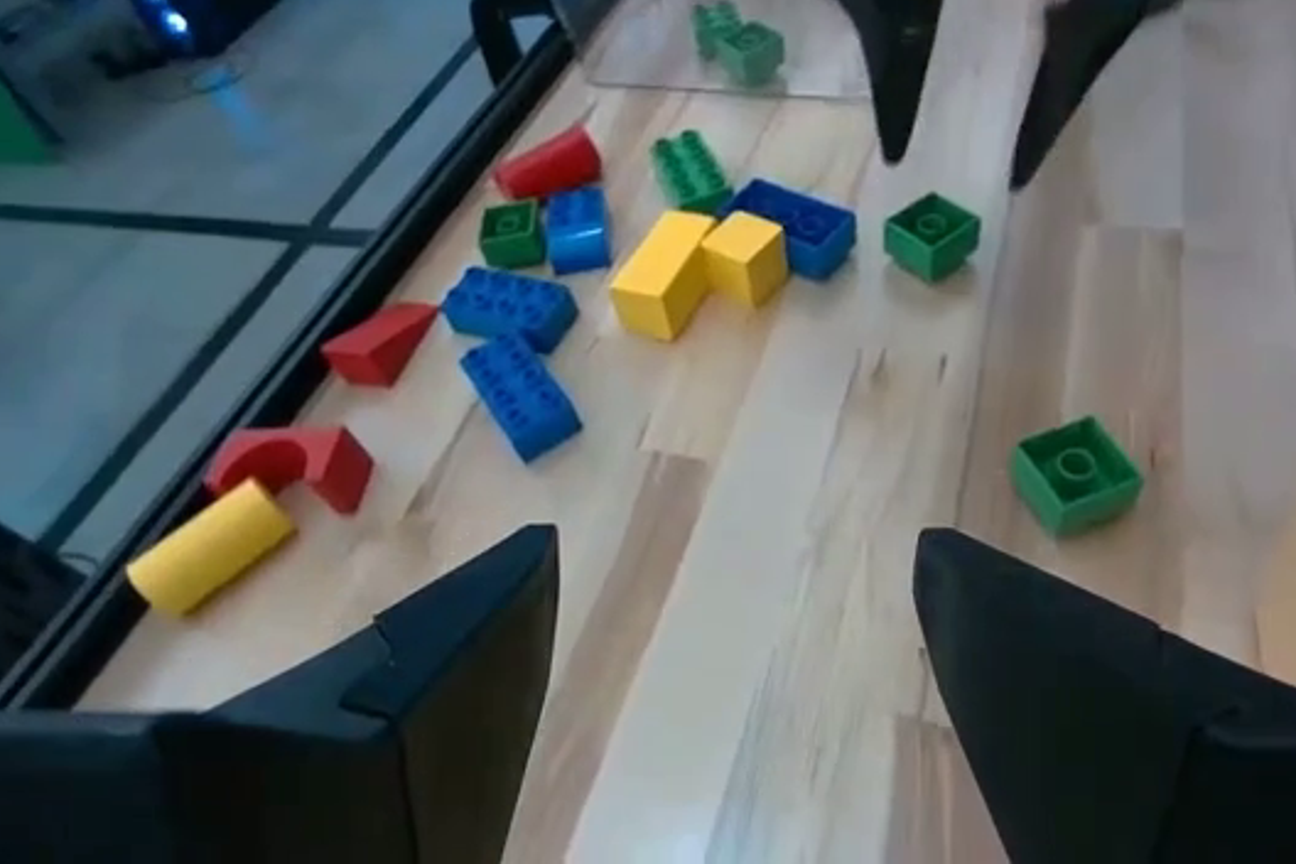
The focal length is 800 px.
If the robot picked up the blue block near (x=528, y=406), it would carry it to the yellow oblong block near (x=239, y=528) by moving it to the left in the frame.
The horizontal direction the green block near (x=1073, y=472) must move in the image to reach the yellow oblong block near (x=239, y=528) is left.
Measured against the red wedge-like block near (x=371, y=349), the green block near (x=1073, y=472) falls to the right in the image.
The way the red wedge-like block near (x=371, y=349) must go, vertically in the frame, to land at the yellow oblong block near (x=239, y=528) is down.
